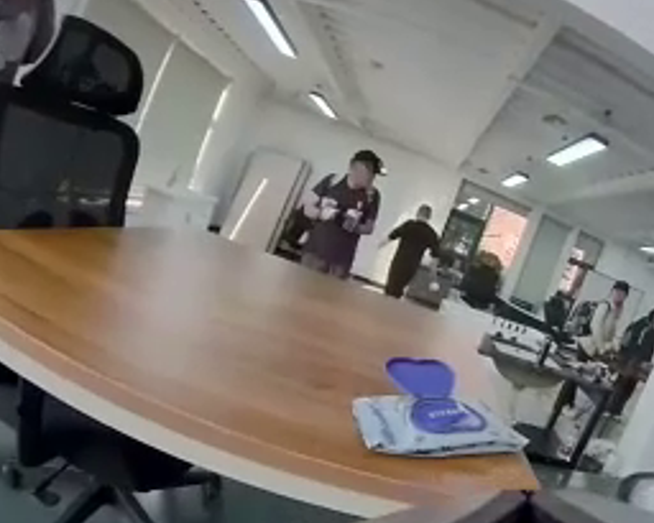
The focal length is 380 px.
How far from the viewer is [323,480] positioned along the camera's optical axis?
0.373m

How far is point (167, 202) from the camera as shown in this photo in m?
4.671

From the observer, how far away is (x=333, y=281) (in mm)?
1285

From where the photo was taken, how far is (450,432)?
42.6cm

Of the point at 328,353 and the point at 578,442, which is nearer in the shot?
the point at 328,353

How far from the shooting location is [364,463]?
0.381 metres

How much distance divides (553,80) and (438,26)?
1027 millimetres

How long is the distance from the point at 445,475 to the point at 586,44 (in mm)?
2749

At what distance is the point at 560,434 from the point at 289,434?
7.585 feet

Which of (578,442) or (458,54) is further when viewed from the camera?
(458,54)

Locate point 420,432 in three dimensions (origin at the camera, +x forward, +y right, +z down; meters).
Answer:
(0.422, 0.096, 0.200)

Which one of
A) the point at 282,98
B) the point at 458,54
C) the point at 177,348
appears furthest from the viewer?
the point at 282,98

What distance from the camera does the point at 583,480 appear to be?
162.8 centimetres

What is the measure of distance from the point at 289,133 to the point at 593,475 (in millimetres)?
5837

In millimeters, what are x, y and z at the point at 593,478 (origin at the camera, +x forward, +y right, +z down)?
(1661, 1433, 1312)

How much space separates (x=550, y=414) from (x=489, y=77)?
2.941 meters

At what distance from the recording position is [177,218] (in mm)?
4855

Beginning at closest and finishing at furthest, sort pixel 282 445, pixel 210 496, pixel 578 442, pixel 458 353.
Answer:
pixel 282 445 → pixel 458 353 → pixel 210 496 → pixel 578 442

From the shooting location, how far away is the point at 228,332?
0.644m

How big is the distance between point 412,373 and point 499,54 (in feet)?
10.030

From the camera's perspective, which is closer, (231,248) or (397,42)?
(231,248)

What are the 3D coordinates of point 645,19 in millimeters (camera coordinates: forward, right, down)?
(1353, 1438, -1349)

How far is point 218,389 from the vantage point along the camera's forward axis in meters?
0.471
